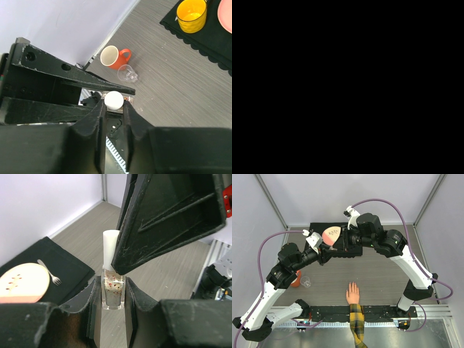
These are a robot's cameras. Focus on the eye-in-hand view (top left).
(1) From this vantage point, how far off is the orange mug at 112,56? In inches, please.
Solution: 24 in.
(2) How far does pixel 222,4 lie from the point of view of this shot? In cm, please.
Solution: 49 cm.
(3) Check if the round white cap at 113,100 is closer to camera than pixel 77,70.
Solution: Yes.
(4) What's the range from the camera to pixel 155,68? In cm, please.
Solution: 58 cm.
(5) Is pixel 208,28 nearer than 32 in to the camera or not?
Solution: Yes.
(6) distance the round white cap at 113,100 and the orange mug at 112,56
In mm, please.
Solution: 504 mm.
